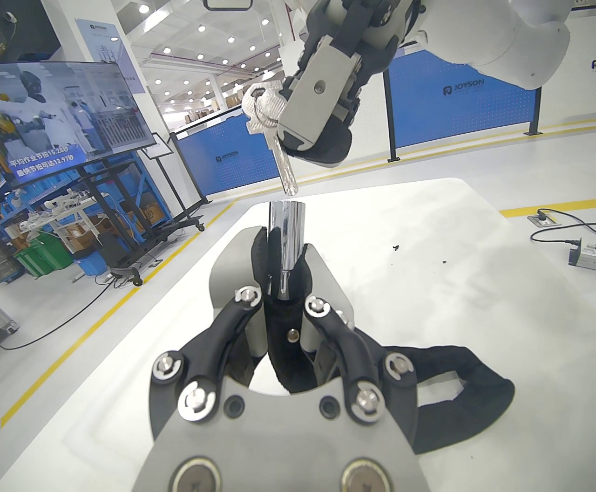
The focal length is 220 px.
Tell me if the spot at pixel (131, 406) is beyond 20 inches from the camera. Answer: No.
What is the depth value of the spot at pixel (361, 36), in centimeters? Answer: 10.0 centimeters.
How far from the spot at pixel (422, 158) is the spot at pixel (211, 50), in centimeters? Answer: 447.1 centimeters.
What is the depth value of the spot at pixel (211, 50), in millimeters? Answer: 4149 millimeters.
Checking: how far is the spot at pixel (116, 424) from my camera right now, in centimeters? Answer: 21.9 centimeters.
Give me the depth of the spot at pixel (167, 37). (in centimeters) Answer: 332.2 centimeters.
